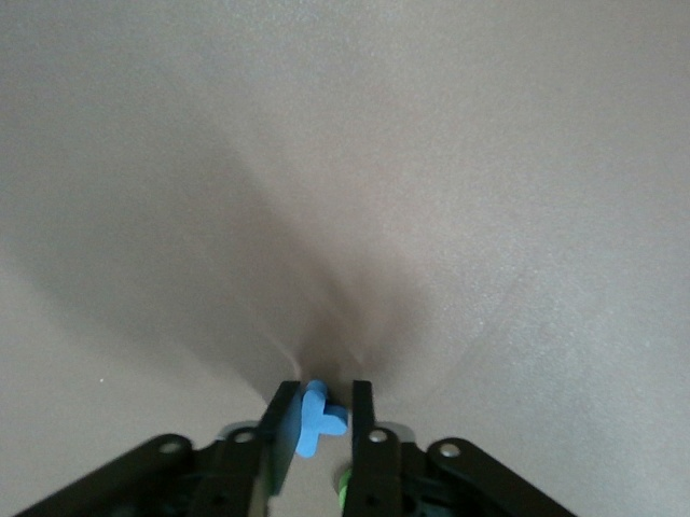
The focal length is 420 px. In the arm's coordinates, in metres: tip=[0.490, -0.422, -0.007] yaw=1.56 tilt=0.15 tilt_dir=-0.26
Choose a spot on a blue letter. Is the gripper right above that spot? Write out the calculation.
Blue letter: at (320, 418)
Where the gripper would land: (322, 420)
Gap right in the image ~ 0.001 m
Gap up in the image ~ 0.007 m
Image right, in the arm's axes = (cos(yaw), sin(yaw)) = (cos(1.56), sin(1.56)) = (0.011, 1.000)
Image up, in the arm's axes = (-sin(yaw), cos(yaw)) = (-1.000, 0.011)
Move = gap right * image right + gap up * image up = 0.001 * (0.011, 1.000) + 0.007 * (-1.000, 0.011) = (-0.007, 0.001) m
Goal = tip + move = (0.490, -0.422) + (-0.007, 0.001) = (0.483, -0.421) m
Length of the move = sqrt((-0.007)**2 + 0.001**2) = 0.007 m
Lined up (within 0.02 m)? 0.007 < 0.02, so yes
